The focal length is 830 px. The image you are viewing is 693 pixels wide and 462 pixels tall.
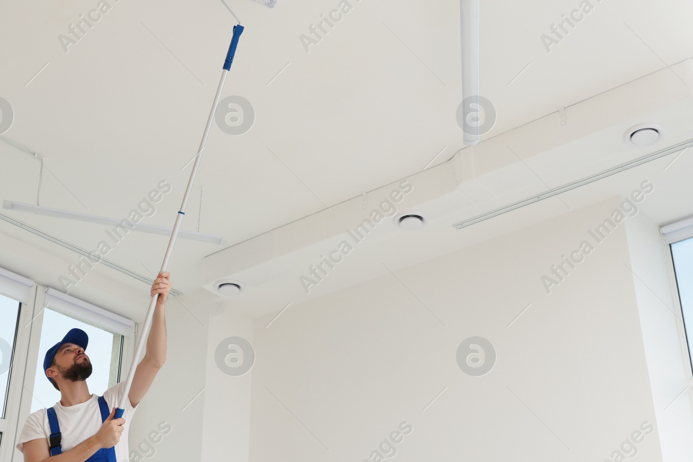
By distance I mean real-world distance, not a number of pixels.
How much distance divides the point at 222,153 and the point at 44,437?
6.43 feet

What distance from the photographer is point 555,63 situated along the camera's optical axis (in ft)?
12.7

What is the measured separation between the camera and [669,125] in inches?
157

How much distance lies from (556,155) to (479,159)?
1.33 feet

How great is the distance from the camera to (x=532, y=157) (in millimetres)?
4199

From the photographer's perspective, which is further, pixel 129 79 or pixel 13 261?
pixel 13 261

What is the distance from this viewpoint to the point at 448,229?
5.00 m

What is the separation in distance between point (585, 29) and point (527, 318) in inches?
68.4

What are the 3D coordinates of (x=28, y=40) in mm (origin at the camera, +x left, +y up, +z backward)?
(1422, 854, -3717)

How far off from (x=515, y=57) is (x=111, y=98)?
1.95 m

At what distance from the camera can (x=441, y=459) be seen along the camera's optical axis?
469 cm

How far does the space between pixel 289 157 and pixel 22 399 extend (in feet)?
7.40

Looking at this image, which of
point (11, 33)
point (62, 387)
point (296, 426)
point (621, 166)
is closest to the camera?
point (62, 387)

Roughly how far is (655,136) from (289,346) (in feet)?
9.23

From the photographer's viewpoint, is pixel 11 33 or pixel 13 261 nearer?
pixel 11 33

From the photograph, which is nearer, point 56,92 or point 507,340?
point 56,92

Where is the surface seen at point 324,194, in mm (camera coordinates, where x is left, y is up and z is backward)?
(130, 211, -4835)

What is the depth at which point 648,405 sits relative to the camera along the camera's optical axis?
13.5 ft

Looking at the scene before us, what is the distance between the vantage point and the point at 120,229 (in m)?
5.10

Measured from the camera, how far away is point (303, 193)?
4.82 meters

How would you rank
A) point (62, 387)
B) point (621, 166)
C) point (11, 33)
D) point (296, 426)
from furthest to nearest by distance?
point (296, 426)
point (621, 166)
point (11, 33)
point (62, 387)

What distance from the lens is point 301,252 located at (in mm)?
5014

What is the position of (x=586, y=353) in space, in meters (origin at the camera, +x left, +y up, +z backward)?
(-1.29, -0.66, -4.42)
